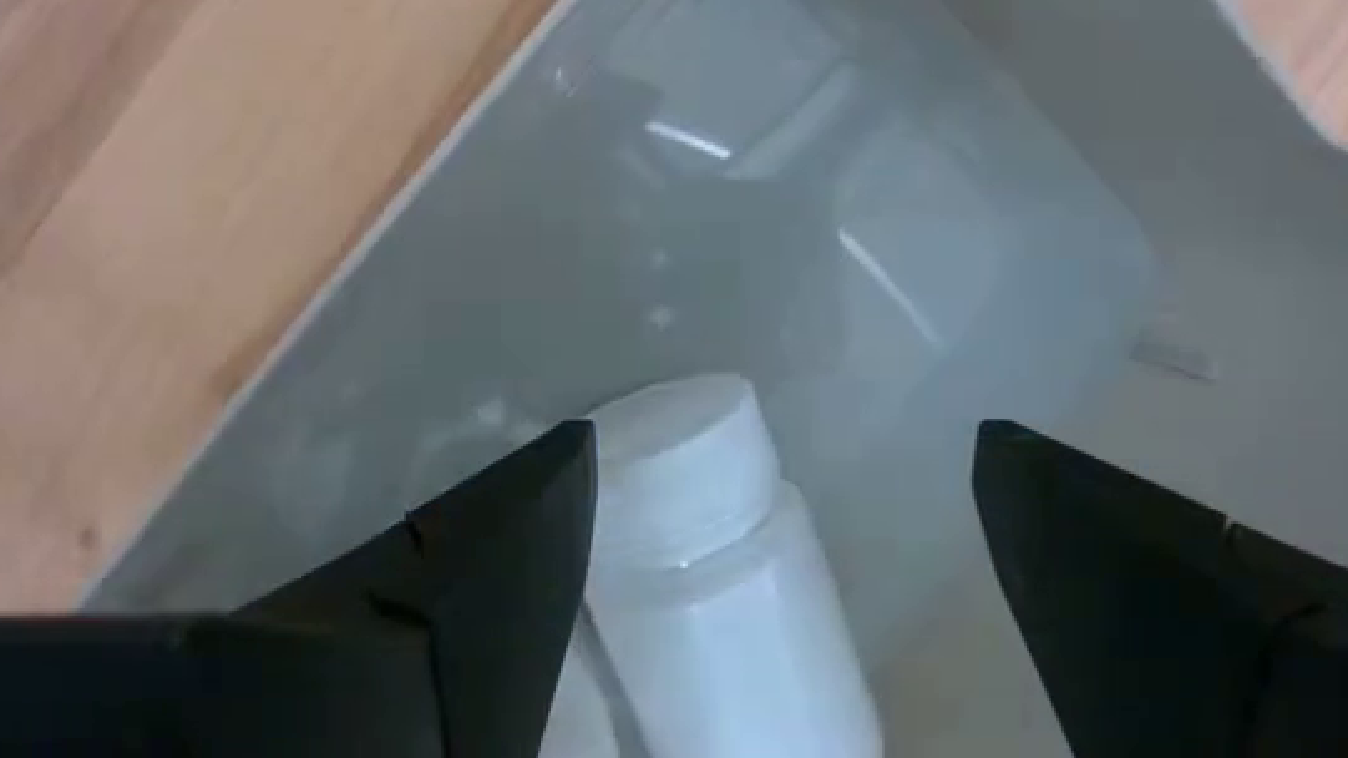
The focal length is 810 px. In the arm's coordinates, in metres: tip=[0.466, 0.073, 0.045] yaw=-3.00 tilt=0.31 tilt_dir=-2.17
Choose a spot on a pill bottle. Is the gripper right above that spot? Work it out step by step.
Pill bottle: pixel (713, 534)
Going straight down, the gripper lands at: (753, 420)
Offset right in the picture ~ -0.007 m
Offset up in the picture ~ -0.016 m
Picture right, in the arm's axes = (cos(yaw), sin(yaw)) = (cos(-3.00), sin(-3.00)) = (-0.990, -0.141)
Picture up, in the arm's axes = (-sin(yaw), cos(yaw)) = (0.141, -0.990)
Move = offset right * picture right + offset up * picture up = -0.007 * (-0.990, -0.141) + (-0.016) * (0.141, -0.990) = (0.005, 0.017) m
New position = tip + move = (0.466, 0.073) + (0.005, 0.017) = (0.471, 0.090) m
Length of the move = sqrt(0.005**2 + 0.017**2) = 0.018 m
Lined up (within 0.02 m)? 0.018 < 0.02, so yes
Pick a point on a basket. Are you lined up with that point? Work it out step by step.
Basket: pixel (900, 213)
Going straight down, the gripper lands at: (753, 420)
Offset right in the picture ~ 0.036 m
Offset up in the picture ~ 0.030 m
Picture right, in the arm's axes = (cos(yaw), sin(yaw)) = (cos(-3.00), sin(-3.00)) = (-0.990, -0.141)
Picture up, in the arm's axes = (-sin(yaw), cos(yaw)) = (0.141, -0.990)
Move = offset right * picture right + offset up * picture up = 0.036 * (-0.990, -0.141) + 0.030 * (0.141, -0.990) = (-0.031, -0.035) m
New position = tip + move = (0.466, 0.073) + (-0.031, -0.035) = (0.435, 0.038) m
Length of the move = sqrt((-0.031)**2 + (-0.035)**2) = 0.047 m
Lined up (within 0.02 m)? 0.047 >= 0.02, so no
